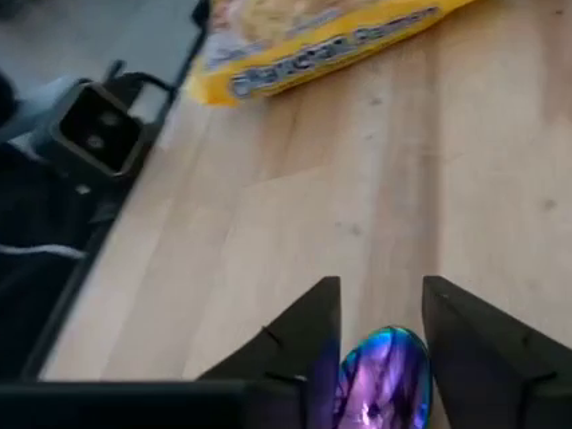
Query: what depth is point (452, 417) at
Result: Approximately 82mm.
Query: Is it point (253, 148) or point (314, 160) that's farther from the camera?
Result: Point (253, 148).
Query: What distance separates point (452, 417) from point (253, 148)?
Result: Approximately 164mm.
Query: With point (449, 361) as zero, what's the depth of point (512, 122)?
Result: Approximately 57mm.
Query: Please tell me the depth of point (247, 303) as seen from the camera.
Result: Approximately 165mm.
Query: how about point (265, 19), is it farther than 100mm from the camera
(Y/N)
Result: Y.
